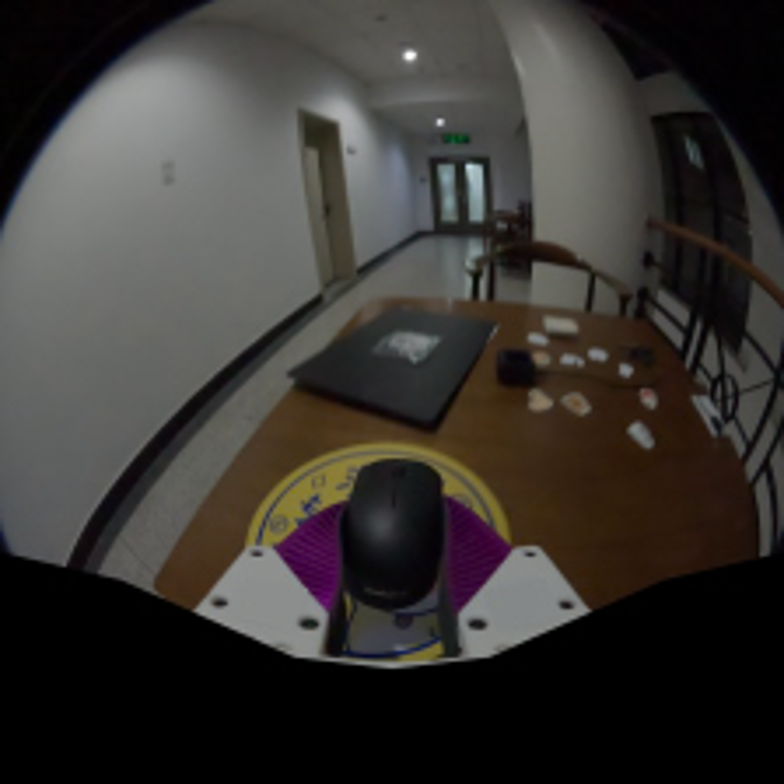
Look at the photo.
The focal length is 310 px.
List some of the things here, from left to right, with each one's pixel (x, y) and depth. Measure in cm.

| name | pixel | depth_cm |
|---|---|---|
| yellow round mouse pad | [327, 481] | 28.3 |
| black laptop | [407, 365] | 42.9 |
| small black box | [512, 365] | 37.9 |
| beige piece | [540, 358] | 43.9 |
| beige piece | [540, 400] | 35.8 |
| wooden chair | [554, 253] | 109.0 |
| small white piece | [558, 327] | 49.6 |
| beige piece | [575, 400] | 35.1 |
| small white piece | [600, 355] | 43.8 |
| small white piece | [638, 432] | 28.6 |
| small white piece | [649, 397] | 33.4 |

